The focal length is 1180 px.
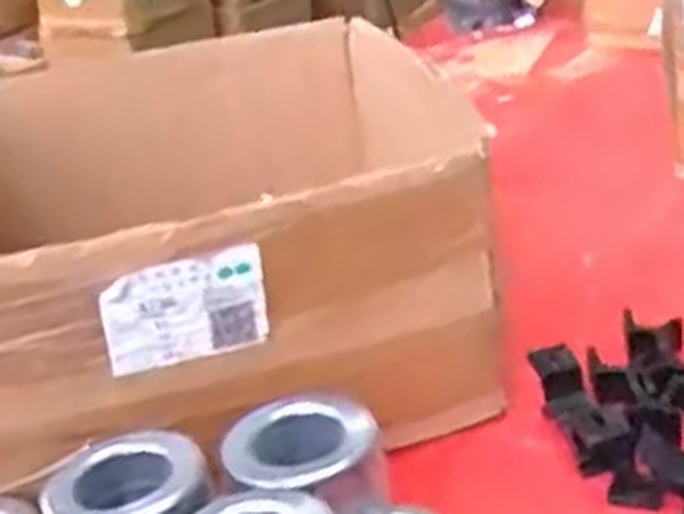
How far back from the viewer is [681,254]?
0.895 metres

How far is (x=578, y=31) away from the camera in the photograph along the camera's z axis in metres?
1.432

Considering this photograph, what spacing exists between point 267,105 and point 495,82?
46.3cm

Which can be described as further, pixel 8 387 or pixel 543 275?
pixel 543 275

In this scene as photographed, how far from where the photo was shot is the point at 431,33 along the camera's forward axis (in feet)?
5.015

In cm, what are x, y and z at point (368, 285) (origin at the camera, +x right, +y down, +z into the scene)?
(1.5, 1.5, 65.7)

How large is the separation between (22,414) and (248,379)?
0.376ft

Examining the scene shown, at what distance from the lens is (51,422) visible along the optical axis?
639 millimetres

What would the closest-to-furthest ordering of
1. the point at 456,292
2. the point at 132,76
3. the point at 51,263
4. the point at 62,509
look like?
1. the point at 62,509
2. the point at 51,263
3. the point at 456,292
4. the point at 132,76

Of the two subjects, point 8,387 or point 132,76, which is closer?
point 8,387

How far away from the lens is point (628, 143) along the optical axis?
1.081 m

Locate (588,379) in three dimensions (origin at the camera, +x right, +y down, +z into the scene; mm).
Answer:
(150, 75, 713)

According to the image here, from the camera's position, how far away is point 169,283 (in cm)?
62.1

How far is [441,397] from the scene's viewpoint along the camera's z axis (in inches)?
27.83

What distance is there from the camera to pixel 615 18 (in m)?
1.401

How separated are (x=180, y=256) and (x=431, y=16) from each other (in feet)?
3.629

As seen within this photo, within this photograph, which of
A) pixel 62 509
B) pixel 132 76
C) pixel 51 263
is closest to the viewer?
pixel 62 509

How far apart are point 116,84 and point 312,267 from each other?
30.5 cm

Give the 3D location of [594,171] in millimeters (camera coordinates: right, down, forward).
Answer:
(230, -78, 1059)

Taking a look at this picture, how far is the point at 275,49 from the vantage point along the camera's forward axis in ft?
2.944

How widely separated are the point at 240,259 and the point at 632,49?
0.823m

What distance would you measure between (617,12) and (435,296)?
83.6 centimetres
